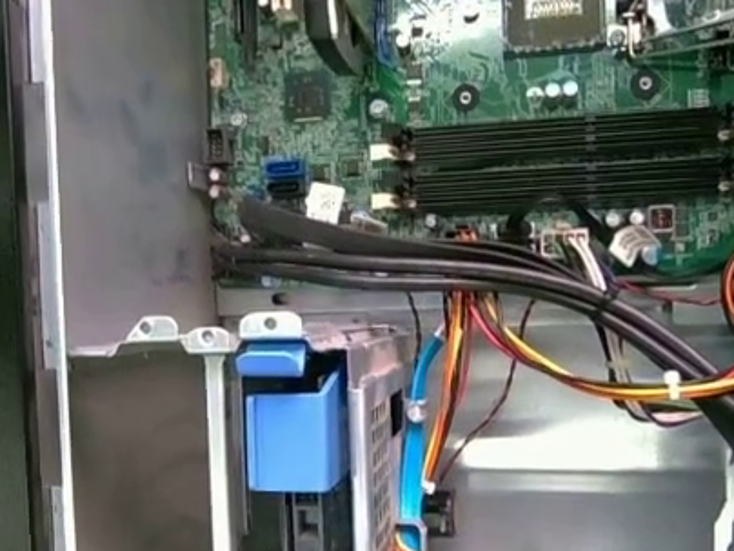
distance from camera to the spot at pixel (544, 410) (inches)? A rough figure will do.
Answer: 13 inches
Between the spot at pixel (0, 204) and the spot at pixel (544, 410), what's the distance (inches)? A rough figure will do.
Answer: 9 inches
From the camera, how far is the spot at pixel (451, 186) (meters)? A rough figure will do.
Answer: 0.32 meters
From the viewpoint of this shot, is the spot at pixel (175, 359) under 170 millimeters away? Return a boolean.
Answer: false
